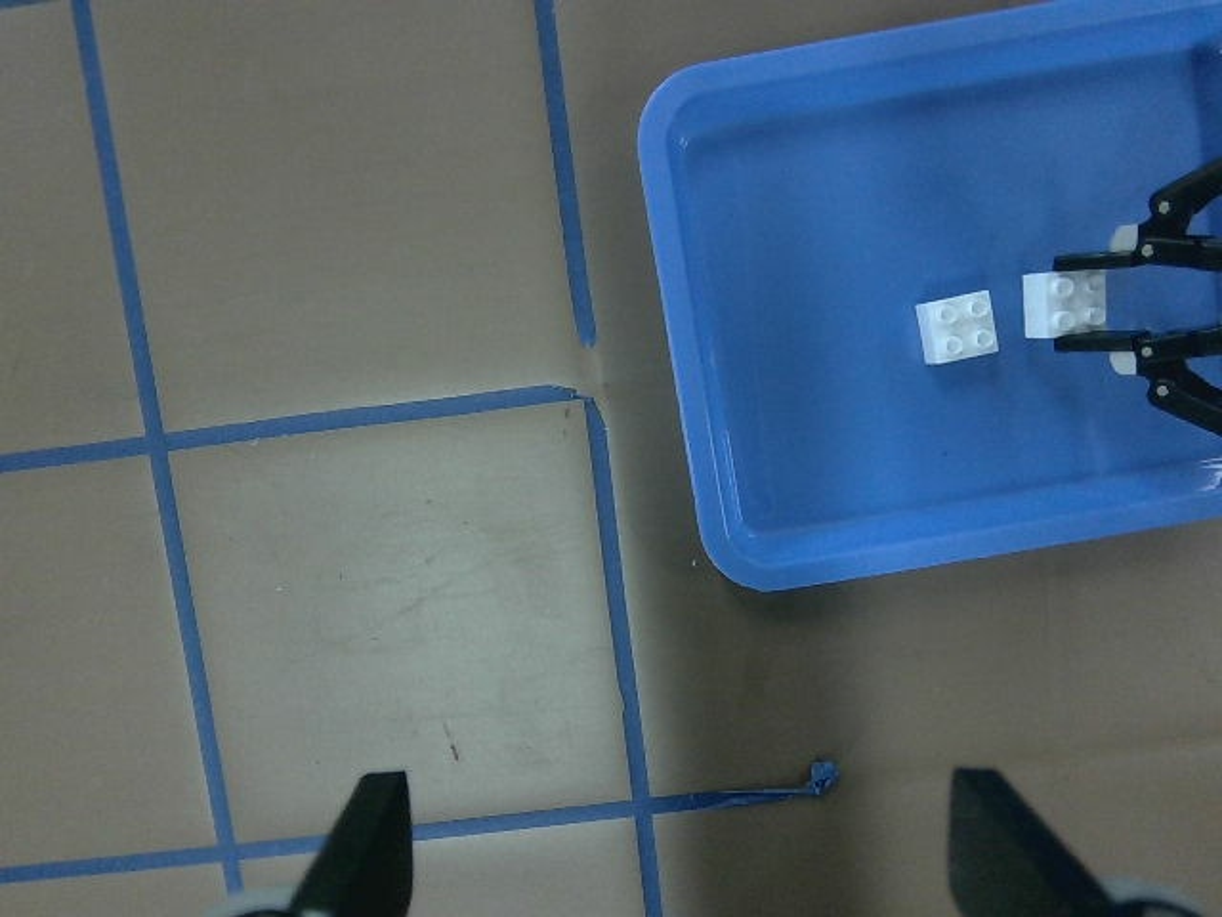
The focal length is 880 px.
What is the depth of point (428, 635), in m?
0.494
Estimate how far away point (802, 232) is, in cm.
46.7
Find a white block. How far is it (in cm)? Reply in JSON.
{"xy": [1064, 302], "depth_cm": 43.2}
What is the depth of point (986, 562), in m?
0.486
